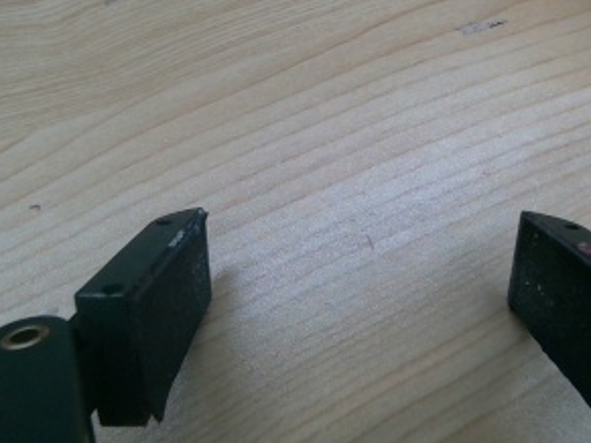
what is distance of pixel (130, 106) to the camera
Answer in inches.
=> 5 in
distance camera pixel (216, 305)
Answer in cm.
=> 10 cm
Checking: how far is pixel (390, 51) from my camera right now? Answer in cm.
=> 14 cm
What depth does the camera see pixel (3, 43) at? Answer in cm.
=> 15 cm
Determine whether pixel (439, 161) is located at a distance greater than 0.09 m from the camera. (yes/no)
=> Yes
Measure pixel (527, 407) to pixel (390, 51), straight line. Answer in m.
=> 0.11 m
